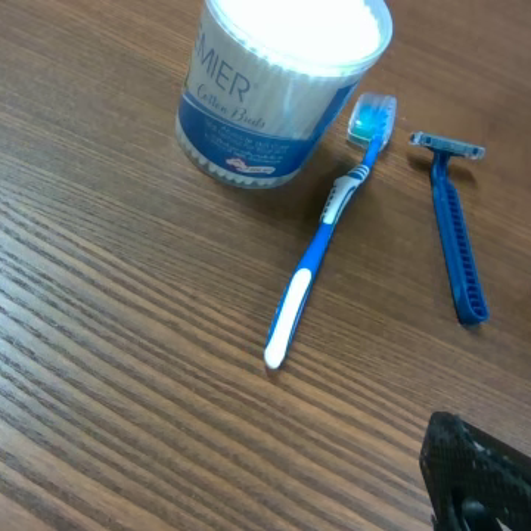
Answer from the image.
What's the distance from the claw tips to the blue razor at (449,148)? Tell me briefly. That's about 25.1 centimetres.
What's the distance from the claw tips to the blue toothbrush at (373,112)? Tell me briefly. That's about 24.8 centimetres.
